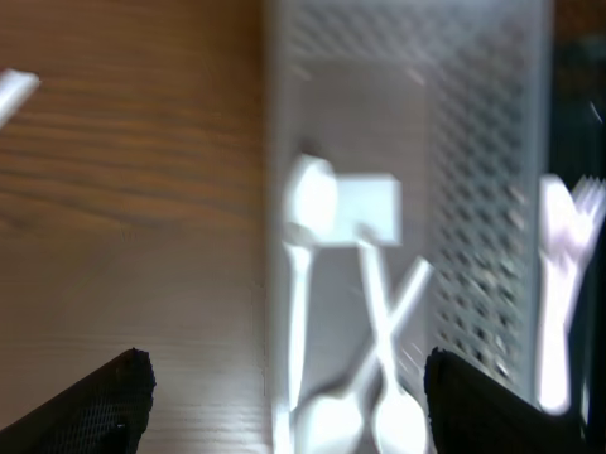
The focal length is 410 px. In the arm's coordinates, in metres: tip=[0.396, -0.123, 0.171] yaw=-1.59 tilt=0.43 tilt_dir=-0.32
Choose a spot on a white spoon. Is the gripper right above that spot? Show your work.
White spoon: pixel (311, 194)
Where the gripper would land: (246, 265)
Gap right in the image ≈ 0.041 m
Gap up in the image ≈ 0.047 m
Image right, in the arm's axes = (cos(yaw), sin(yaw)) = (cos(-1.59), sin(-1.59)) = (-0.019, -1.000)
Image up, in the arm's axes = (-sin(yaw), cos(yaw)) = (1.000, -0.019)
Move = gap right * image right + gap up * image up = 0.041 * (-0.019, -1.000) + 0.047 * (1.000, -0.019) = (0.046, -0.042) m
Target = tip + move = (0.396, -0.123) + (0.046, -0.042) = (0.442, -0.165) m
Distance to move = sqrt(0.046^2 + (-0.042)^2) = 0.062 m
Lined up (within 0.02 m)? 0.062 >= 0.02, so no
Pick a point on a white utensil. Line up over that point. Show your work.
White utensil: pixel (330, 415)
Where the gripper would land: (246, 265)
Gap right in the image ≈ 0.056 m
Gap up in the image ≈ -0.104 m
Image right, in the arm's axes = (cos(yaw), sin(yaw)) = (cos(-1.59), sin(-1.59)) = (-0.019, -1.000)
Image up, in the arm's axes = (-sin(yaw), cos(yaw)) = (1.000, -0.019)
Move = gap right * image right + gap up * image up = 0.056 * (-0.019, -1.000) + (-0.104) * (1.000, -0.019) = (-0.105, -0.054) m
Target = tip + move = (0.396, -0.123) + (-0.105, -0.054) = (0.291, -0.177) m
Distance to move = sqrt((-0.105)^2 + (-0.054)^2) = 0.118 m
Lined up to begin with (within 0.02 m)? 0.118 >= 0.02, so no
